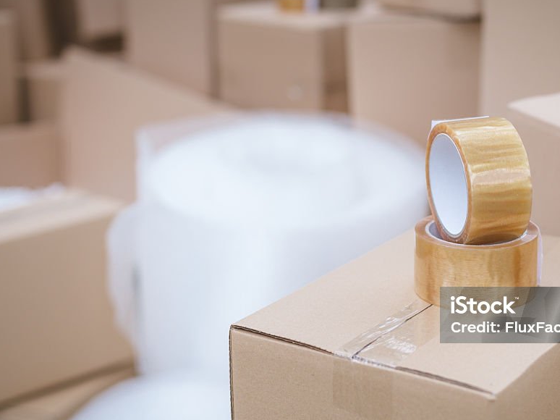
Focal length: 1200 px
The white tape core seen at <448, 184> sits 0.94 m from the camera.
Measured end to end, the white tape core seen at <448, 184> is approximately 0.08 m.
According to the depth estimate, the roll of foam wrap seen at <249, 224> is 1.33 m from the camera.
